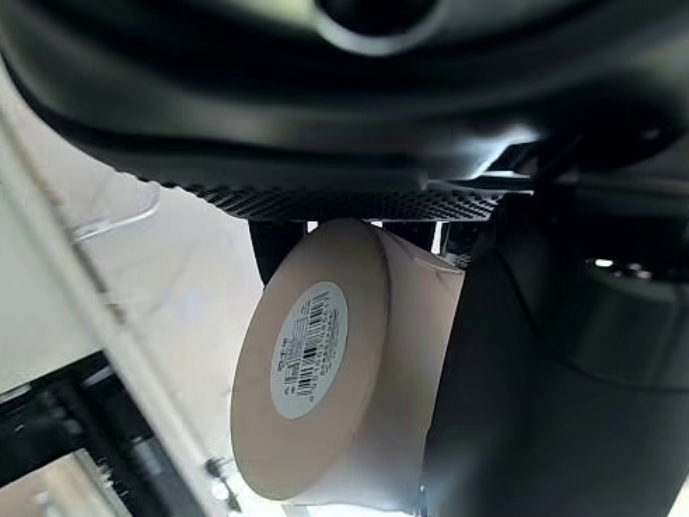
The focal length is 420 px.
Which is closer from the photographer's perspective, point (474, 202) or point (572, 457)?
point (572, 457)

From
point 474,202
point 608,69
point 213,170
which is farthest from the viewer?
point 474,202

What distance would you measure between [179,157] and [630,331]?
2.55 inches

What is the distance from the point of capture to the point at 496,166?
0.203ft

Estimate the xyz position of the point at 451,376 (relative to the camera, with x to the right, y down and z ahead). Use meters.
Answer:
(0.019, 0.021, 0.071)

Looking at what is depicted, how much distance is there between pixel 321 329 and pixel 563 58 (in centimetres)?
7.2

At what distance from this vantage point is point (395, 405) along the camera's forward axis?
8.1cm

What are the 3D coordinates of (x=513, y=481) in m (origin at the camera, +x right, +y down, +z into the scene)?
(0.026, 0.034, 0.060)

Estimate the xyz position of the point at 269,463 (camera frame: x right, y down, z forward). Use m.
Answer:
(-0.018, 0.048, 0.097)

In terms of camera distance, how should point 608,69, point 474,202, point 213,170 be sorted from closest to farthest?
point 608,69
point 213,170
point 474,202

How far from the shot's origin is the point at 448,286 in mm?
92

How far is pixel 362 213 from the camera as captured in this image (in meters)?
0.10

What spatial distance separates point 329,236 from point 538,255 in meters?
0.06

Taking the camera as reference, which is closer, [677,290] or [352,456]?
[677,290]

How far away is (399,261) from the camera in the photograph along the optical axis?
0.304 feet

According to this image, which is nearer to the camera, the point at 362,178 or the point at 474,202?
the point at 362,178

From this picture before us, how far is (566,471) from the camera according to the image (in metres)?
0.06

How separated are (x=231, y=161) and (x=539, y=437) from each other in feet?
0.19

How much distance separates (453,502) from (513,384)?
1.08 inches

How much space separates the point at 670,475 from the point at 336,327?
6.5cm

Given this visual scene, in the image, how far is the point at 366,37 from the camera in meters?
0.05

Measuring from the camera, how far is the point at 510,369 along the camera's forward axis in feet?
0.19

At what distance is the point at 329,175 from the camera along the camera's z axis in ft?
0.21
